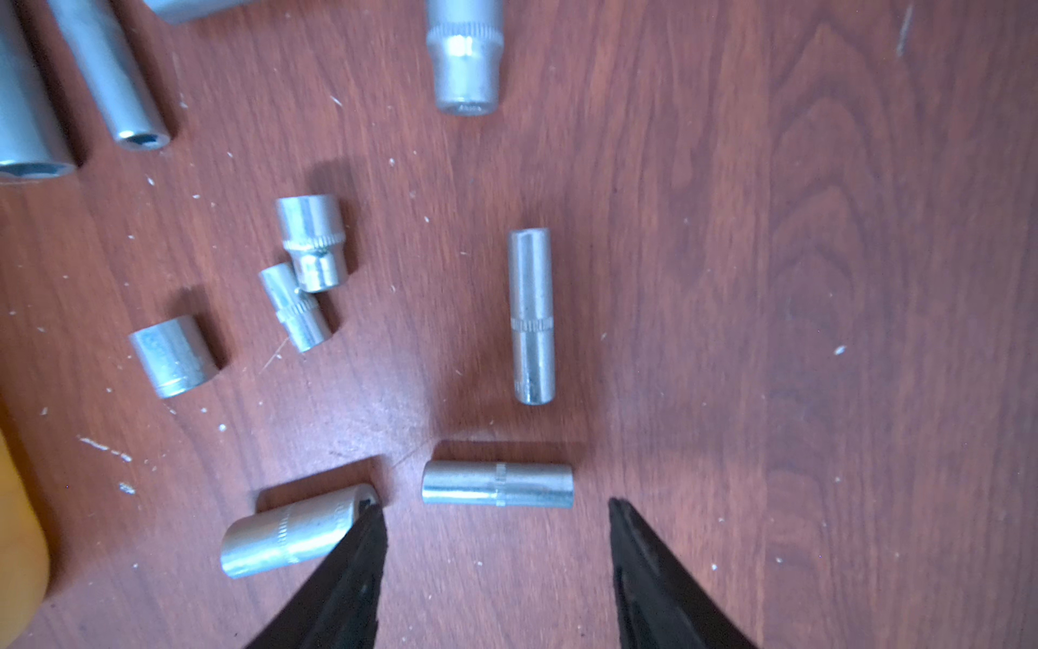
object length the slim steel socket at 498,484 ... 4.6 centimeters
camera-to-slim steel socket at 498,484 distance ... 10.9 centimeters
